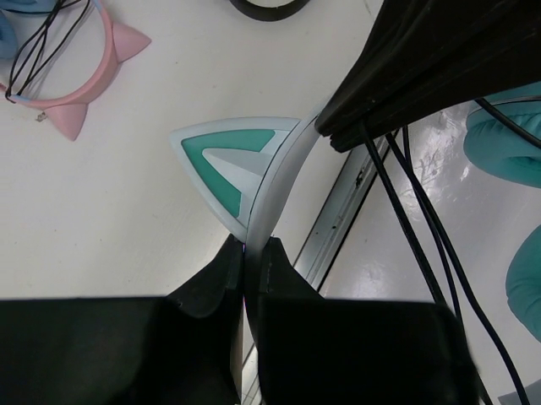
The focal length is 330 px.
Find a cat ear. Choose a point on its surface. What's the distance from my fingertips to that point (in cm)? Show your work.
Where the fingertips would meet: pixel (256, 242), depth ≈ 14.9 cm
Cat ear: pixel (130, 41), depth ≈ 42.9 cm
Forward = object depth − fingertip depth = 42.9 − 14.9 = 28.0 cm
Right of the fingertips ≈ -17.6 cm
Down from the fingertips ≈ -23.1 cm
Total distance = √(forward² + right² + down²) = √(28.0² + (-17.6)² + (-23.1)²) = 40.3 cm
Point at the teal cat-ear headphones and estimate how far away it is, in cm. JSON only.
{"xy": [505, 151], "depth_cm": 13.8}
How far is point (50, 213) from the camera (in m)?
0.430
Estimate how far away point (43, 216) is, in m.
0.431
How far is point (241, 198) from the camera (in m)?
0.131
